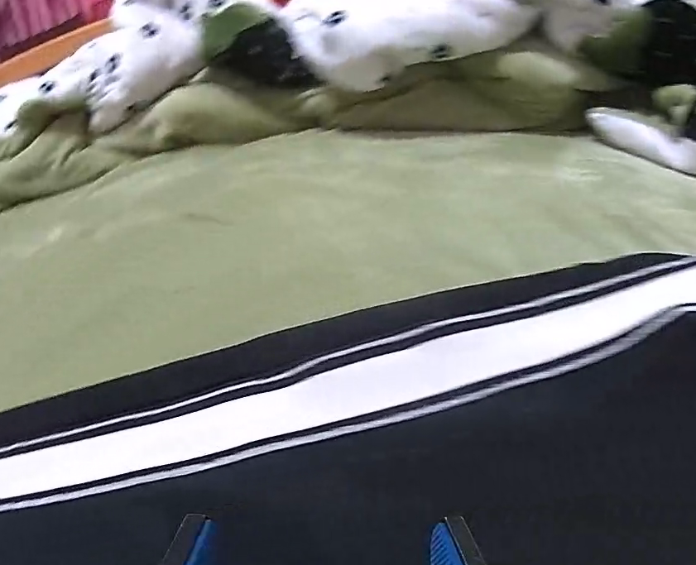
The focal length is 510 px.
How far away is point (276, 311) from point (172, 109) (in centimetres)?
49.4

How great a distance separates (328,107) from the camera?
0.677 meters

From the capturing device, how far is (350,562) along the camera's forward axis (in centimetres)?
17.0

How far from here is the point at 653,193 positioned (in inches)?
17.79

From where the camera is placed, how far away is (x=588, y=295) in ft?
0.844

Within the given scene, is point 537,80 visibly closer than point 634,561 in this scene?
No

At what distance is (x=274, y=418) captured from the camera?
0.235 metres

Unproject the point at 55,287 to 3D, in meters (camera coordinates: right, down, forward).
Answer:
(-0.277, -0.008, 0.431)

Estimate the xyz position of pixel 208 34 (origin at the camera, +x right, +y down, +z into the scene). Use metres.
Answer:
(-0.193, -0.376, 0.671)

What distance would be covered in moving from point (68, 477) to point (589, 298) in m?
0.292

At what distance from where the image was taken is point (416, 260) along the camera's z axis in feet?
1.233

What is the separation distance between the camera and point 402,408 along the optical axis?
22.8 cm

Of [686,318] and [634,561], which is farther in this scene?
[686,318]

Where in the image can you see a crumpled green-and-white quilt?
(398, 26)

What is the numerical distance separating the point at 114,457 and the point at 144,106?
2.047 feet

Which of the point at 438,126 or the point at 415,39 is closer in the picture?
the point at 415,39

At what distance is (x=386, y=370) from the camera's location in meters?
0.246

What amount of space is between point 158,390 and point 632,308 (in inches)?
10.21
